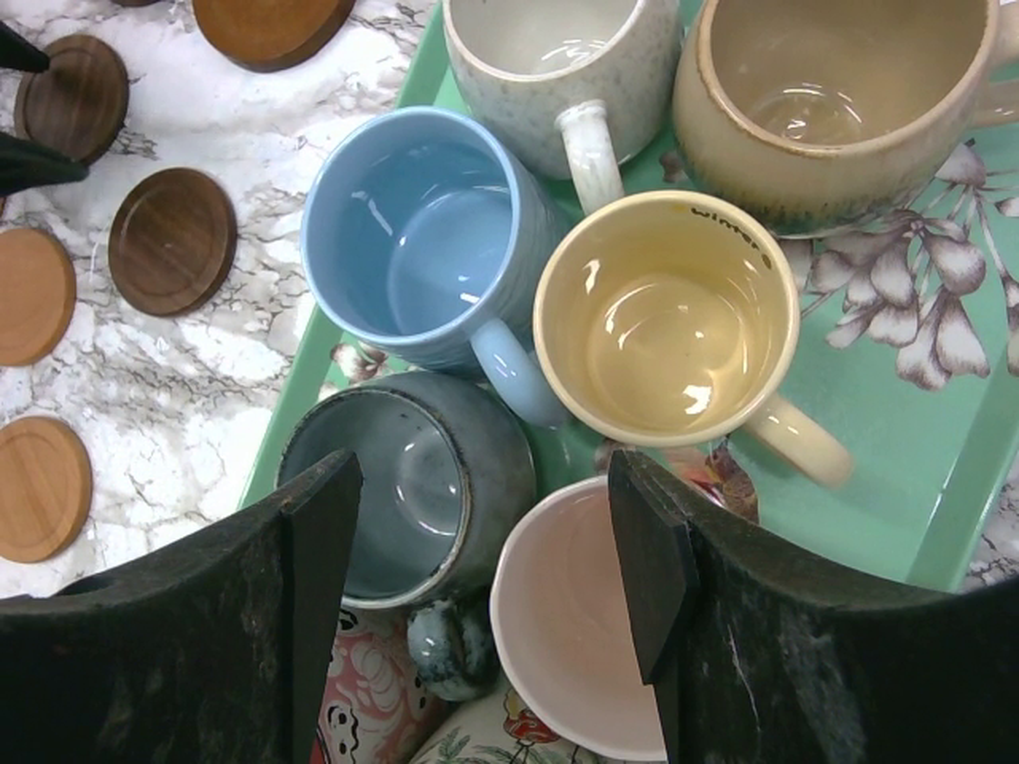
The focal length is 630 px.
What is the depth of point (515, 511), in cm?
24.1
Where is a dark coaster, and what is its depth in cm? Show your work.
Location: (175, 223)
Edges: (172, 169), (172, 314)
Apparent size = 314 - 169 = 145 px
Actual size ≈ 8.8 cm
Depth = focal length × actual size / apparent size = 630 × 8.8 / 145 = 38.2 cm
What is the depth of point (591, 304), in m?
0.252
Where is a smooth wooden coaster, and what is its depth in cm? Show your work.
Location: (43, 460)
Edges: (46, 417), (46, 557)
Apparent size = 557 - 417 = 140 px
Actual size ≈ 8.5 cm
Depth = focal length × actual size / apparent size = 630 × 8.5 / 140 = 38.2 cm
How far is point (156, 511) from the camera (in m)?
0.363
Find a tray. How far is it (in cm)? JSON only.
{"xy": [911, 382], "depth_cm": 26.0}
